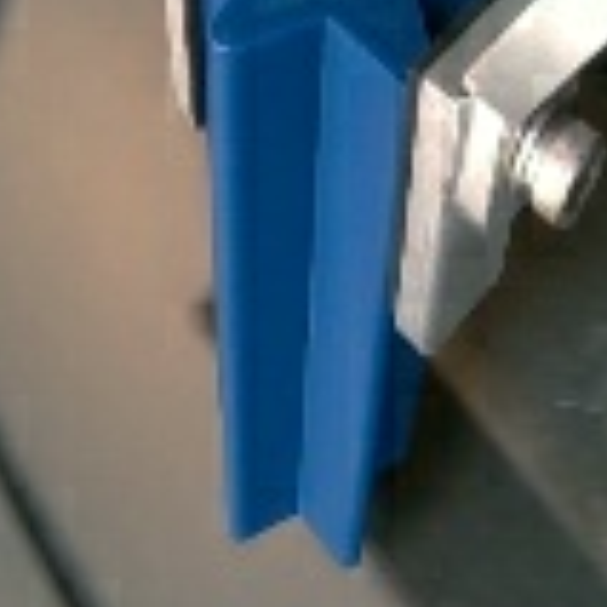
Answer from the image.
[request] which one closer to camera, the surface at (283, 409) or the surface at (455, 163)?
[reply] the surface at (455, 163)
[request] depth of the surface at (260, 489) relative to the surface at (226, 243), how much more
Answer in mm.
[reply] approximately 36 millimeters
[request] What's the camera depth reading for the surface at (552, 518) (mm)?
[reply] approximately 219 millimeters
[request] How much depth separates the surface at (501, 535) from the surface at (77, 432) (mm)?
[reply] approximately 108 millimeters
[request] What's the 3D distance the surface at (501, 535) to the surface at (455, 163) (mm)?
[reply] approximately 124 millimeters
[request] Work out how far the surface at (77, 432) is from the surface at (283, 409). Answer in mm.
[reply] approximately 184 millimeters
